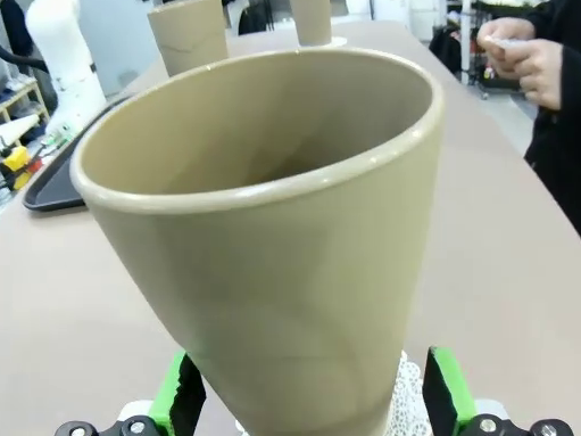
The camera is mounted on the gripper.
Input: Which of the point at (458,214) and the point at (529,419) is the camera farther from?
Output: The point at (458,214).
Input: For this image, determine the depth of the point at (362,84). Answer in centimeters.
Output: 11.5 cm.
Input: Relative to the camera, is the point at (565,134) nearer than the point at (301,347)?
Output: No.
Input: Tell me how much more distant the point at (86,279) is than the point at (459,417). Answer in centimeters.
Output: 20.5 cm.
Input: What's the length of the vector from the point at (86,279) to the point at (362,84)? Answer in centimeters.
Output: 27.1 cm.
